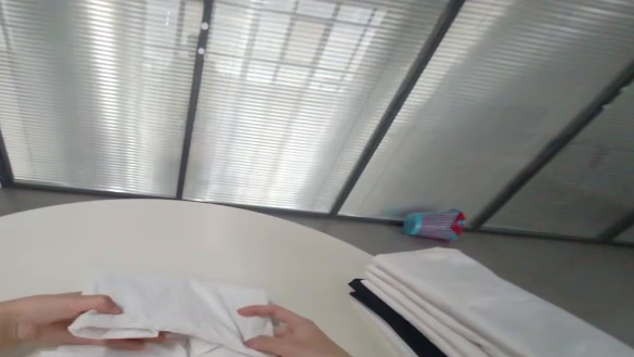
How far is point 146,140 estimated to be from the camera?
14.823 feet

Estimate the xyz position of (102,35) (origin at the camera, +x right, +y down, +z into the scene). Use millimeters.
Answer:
(-1890, -1683, 3243)

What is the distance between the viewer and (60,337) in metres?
0.249

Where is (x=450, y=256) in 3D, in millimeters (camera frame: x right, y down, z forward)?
(169, 135, 504)

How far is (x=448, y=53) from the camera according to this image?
3.972m

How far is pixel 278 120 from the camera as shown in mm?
7321

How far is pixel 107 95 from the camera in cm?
369.2

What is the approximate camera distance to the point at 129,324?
0.260m

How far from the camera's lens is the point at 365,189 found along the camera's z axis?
2740mm

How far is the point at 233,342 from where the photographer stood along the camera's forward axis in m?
0.306

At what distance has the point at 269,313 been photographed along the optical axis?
0.354m

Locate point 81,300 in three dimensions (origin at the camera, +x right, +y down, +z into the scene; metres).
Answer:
(-0.213, 0.141, 0.253)
